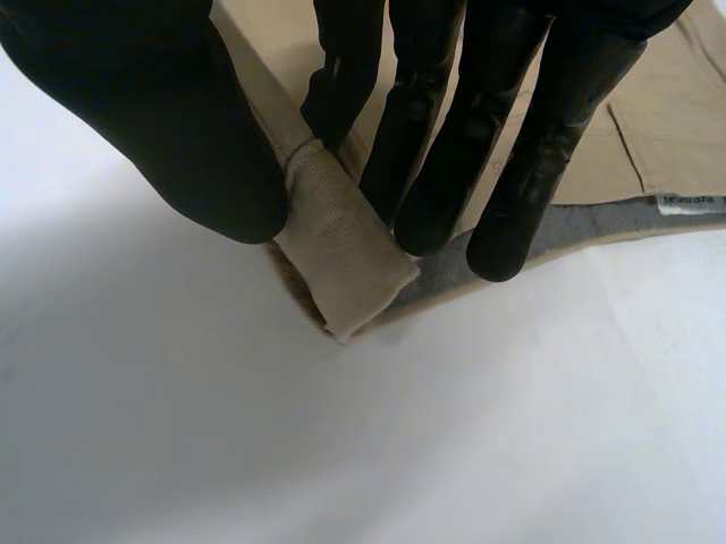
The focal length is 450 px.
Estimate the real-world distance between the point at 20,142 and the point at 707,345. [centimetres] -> Approximately 32.3 cm.
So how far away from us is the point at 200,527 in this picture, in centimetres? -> It's 13.2 cm away.
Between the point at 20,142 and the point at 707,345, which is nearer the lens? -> The point at 20,142 is closer.
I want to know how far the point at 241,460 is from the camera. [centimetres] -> The point at 241,460 sits about 14.0 cm away.
